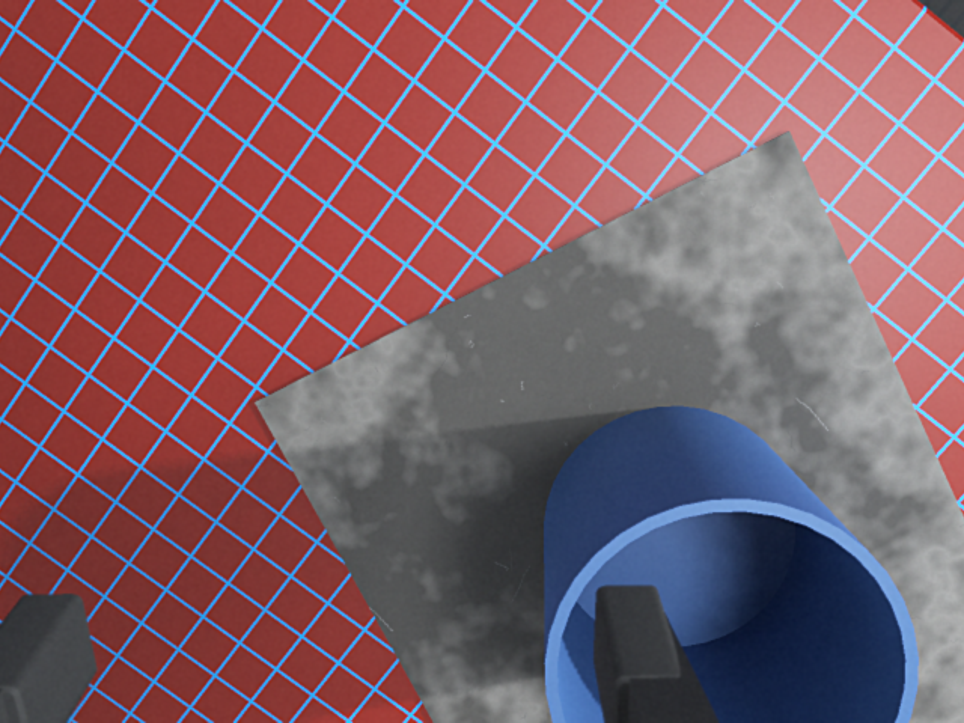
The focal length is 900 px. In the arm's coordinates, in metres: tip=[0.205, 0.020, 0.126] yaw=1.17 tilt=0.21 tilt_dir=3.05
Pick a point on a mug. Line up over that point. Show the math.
Mug: pixel (722, 576)
Where the gripper would land: (464, 370)
Offset right in the image ≈ 0.088 m
Offset up in the image ≈ -0.071 m
Image right, in the arm's axes = (cos(yaw), sin(yaw)) = (cos(1.17), sin(1.17)) = (0.390, 0.921)
Image up, in the arm's axes = (-sin(yaw), cos(yaw)) = (-0.921, 0.390)
Move = offset right · image right + offset up · image up = 0.088 · (0.390, 0.921) + (-0.071) · (-0.921, 0.390) = (0.100, 0.053) m
New position = tip + move = (0.205, 0.020) + (0.100, 0.053) = (0.305, 0.073) m
Length of the move = √(0.100² + 0.053²) = 0.113 m
Lined up before moving (within 0.02 m)? 0.113 ≥ 0.02, so no
